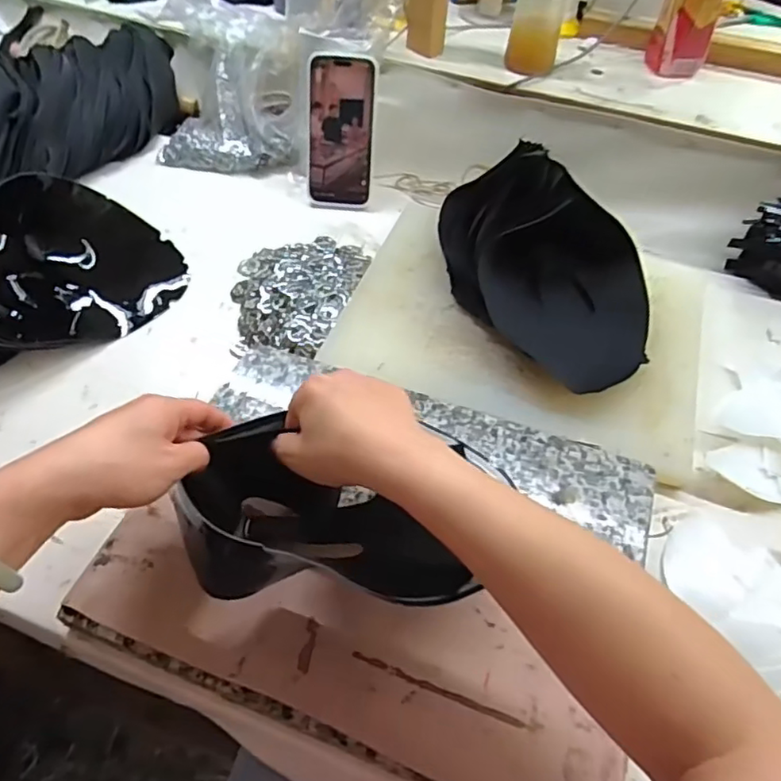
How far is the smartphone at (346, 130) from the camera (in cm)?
71.8
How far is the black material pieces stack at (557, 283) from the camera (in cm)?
59.3
